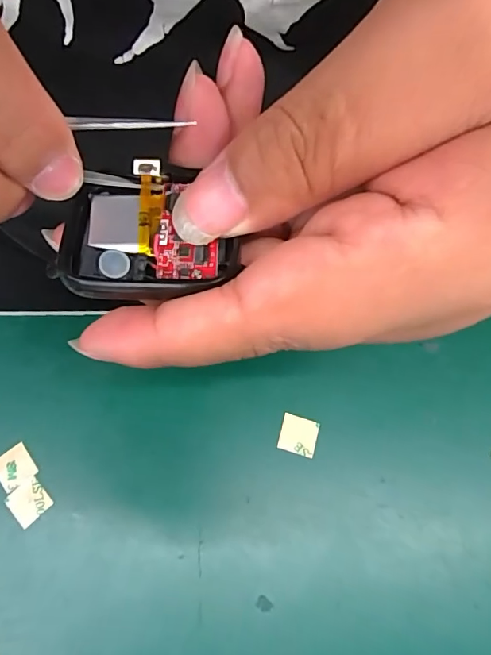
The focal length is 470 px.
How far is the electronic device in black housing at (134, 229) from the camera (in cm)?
11.5
